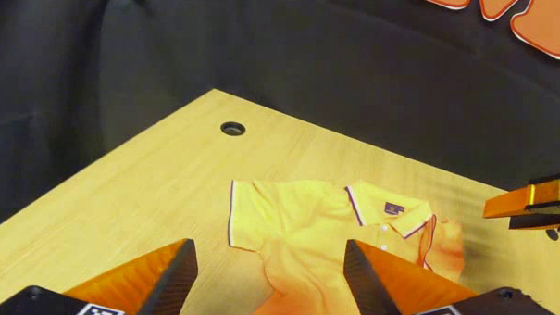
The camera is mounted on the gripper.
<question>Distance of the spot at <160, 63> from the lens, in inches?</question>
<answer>That's 27.4in.</answer>
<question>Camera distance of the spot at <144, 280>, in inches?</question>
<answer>Roughly 4.3in.</answer>
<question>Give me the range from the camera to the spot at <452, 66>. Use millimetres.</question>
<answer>About 503mm.</answer>
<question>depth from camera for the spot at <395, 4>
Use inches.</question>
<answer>Close to 18.4in.</answer>
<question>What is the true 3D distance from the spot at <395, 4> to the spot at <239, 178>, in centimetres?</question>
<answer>Looks like 48.6cm.</answer>
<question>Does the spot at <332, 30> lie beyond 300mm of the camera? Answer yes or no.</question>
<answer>Yes</answer>
